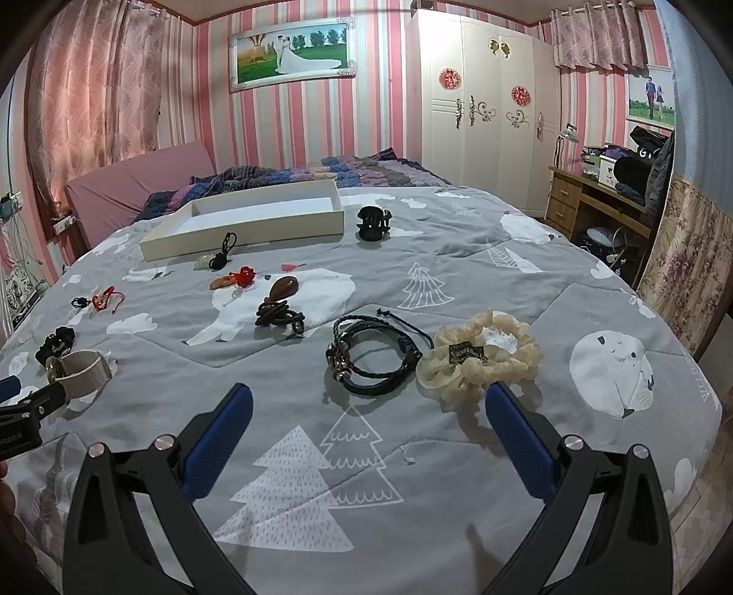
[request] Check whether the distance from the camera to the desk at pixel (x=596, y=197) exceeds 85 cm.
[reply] yes
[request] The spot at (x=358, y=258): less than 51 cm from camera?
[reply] yes
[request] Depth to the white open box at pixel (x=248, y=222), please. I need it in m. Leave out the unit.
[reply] 0.348
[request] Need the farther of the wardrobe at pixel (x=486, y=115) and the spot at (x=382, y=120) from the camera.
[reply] spot at (x=382, y=120)
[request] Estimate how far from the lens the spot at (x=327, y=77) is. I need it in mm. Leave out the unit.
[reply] 2222
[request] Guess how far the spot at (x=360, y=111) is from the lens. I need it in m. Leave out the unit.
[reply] 2.485
